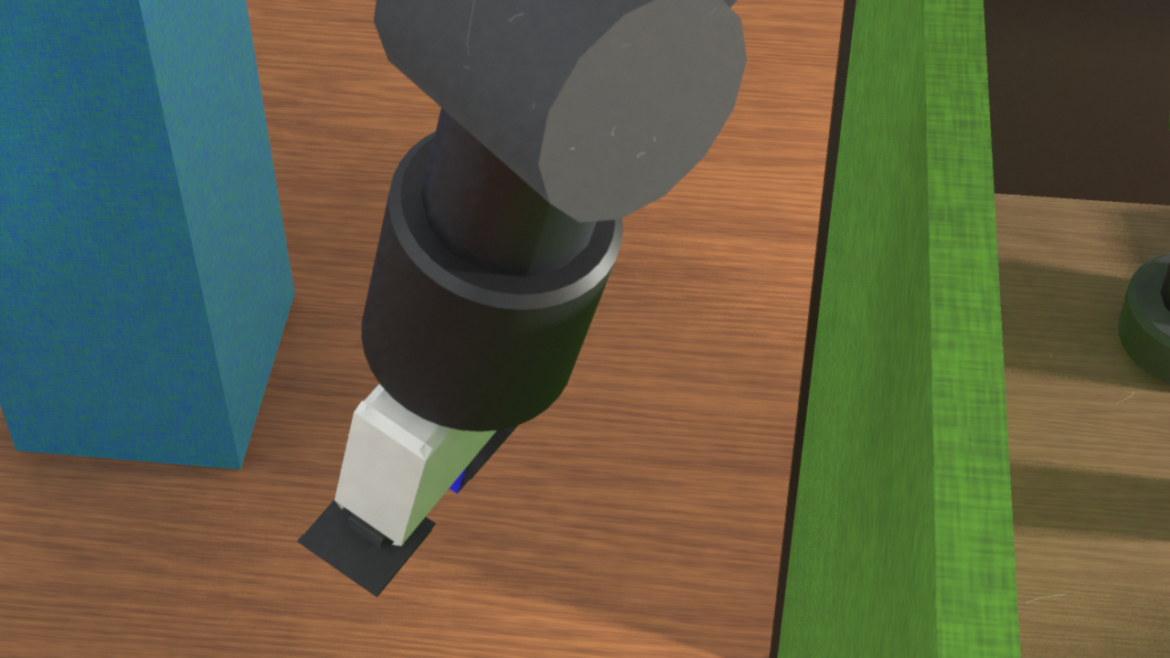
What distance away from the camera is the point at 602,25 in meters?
0.440

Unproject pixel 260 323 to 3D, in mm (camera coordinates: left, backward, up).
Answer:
(351, -2044, 6)

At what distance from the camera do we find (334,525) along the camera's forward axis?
0.631 meters

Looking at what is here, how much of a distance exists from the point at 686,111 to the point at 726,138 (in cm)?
191.9

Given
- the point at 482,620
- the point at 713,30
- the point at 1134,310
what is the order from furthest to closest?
the point at 482,620
the point at 1134,310
the point at 713,30

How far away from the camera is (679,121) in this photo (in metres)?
0.477

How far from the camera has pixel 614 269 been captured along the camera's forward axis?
2.219m

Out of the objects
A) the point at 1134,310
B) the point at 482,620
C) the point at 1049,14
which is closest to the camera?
the point at 1134,310

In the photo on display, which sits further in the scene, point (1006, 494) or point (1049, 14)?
point (1049, 14)

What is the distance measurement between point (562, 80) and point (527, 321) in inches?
4.22

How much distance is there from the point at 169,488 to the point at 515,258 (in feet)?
5.066

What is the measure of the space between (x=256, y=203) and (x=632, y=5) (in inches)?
62.51

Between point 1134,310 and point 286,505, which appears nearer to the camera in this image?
point 1134,310

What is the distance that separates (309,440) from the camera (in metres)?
2.039

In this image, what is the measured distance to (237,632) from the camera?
186.7 cm

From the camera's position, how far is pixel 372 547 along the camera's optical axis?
0.630 m

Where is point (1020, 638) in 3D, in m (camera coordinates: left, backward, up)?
(-0.221, -0.957, -0.157)

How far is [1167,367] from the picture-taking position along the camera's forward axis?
106.4cm

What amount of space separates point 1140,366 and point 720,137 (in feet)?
4.383

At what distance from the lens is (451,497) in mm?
1983

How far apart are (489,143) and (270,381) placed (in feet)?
5.452

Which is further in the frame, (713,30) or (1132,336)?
(1132,336)

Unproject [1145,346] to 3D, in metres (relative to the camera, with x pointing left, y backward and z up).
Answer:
(-0.318, -1.068, -0.010)
